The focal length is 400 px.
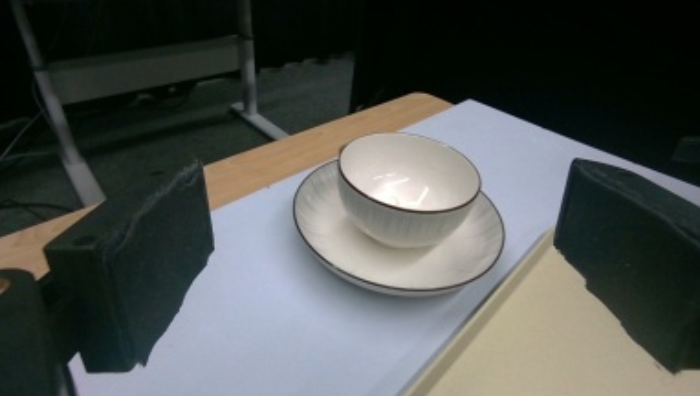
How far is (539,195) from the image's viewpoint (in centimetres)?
44.0

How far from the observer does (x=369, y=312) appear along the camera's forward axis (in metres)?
0.294

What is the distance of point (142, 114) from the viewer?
1919 millimetres

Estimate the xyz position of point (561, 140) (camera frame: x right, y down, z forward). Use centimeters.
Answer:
(30.1, -8.2, 55.6)

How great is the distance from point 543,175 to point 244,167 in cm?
35.9

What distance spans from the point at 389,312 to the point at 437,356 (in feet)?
0.151

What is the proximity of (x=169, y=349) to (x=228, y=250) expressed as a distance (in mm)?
94

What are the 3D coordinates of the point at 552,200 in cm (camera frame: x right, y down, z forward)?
(22.5, 0.3, 43.4)

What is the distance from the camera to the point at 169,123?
1.878 m

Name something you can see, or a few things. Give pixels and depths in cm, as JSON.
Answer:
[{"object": "bowl", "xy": [409, 187], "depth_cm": 36.5}]

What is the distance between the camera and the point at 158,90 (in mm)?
2036

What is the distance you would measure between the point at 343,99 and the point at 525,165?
6.037 feet

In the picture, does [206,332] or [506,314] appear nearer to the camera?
[206,332]

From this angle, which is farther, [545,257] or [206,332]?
[545,257]

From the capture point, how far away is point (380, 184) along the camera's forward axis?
0.363 metres

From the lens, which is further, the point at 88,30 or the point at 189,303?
the point at 88,30

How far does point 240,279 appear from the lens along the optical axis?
310mm

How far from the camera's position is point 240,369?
0.823ft
